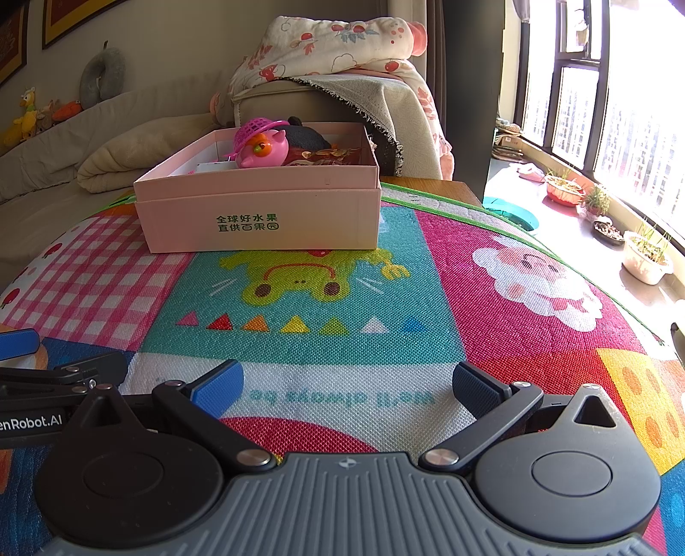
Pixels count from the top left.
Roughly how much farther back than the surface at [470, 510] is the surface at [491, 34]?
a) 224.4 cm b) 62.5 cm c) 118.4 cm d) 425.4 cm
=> b
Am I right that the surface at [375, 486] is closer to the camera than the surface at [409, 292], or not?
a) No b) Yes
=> b
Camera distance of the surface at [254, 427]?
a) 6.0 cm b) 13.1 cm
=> b
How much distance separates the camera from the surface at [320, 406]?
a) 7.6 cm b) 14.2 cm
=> b
